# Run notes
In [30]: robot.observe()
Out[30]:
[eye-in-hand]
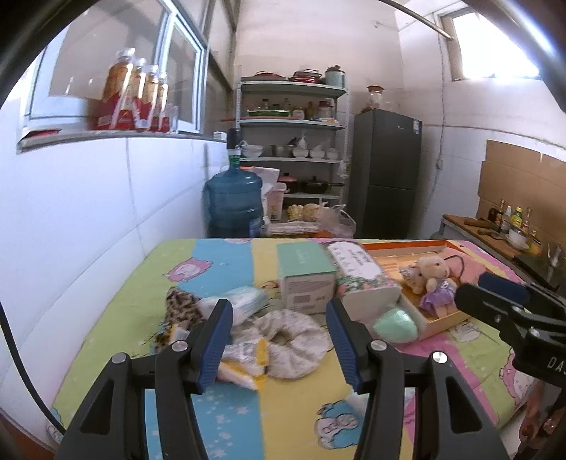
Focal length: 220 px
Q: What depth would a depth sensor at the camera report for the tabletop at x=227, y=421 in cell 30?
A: About 14.4 centimeters from the camera.
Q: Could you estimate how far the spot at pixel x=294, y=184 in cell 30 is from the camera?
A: The depth is 202.5 centimeters.
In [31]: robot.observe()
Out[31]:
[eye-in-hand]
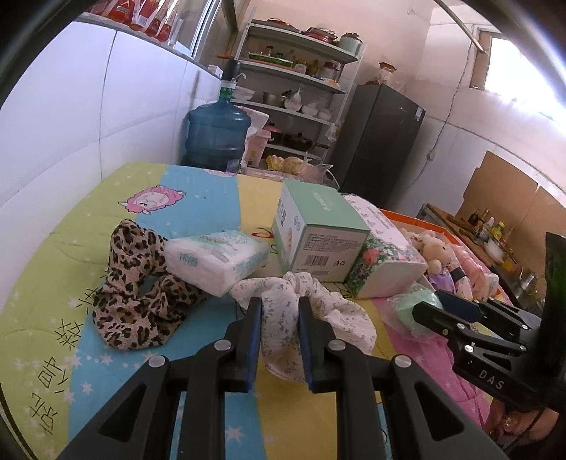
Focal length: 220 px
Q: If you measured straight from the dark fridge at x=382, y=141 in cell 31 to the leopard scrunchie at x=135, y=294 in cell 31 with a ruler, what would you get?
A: ~203.1 centimeters
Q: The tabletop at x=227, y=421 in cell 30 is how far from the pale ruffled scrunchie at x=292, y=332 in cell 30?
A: I get 12.0 centimeters.
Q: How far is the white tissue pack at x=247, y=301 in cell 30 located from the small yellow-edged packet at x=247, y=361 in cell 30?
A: About 7.1 centimeters apart.
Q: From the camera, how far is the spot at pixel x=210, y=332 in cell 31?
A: 13.9 centimeters, roughly.
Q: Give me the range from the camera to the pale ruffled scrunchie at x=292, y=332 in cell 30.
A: It's roughly 22.7 centimeters from the lens.
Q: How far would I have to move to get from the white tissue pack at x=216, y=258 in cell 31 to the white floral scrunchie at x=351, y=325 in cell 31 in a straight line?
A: Just about 8.9 centimeters.
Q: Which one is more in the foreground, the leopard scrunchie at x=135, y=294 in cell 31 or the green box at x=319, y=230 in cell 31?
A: The leopard scrunchie is closer.
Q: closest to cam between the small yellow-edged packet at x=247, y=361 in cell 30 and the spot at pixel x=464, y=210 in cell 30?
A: Pretty sure it's the small yellow-edged packet at x=247, y=361 in cell 30.
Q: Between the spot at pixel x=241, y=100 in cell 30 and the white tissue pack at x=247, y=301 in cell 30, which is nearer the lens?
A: The closer one is the white tissue pack at x=247, y=301 in cell 30.
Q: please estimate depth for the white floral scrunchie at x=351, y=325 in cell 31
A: About 10.9 centimeters from the camera.
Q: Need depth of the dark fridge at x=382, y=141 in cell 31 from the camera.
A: The camera is 160.6 centimeters from the dark fridge at x=382, y=141 in cell 31.
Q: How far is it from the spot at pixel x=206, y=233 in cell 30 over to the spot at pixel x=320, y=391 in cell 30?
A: Estimated: 90.8 centimeters.
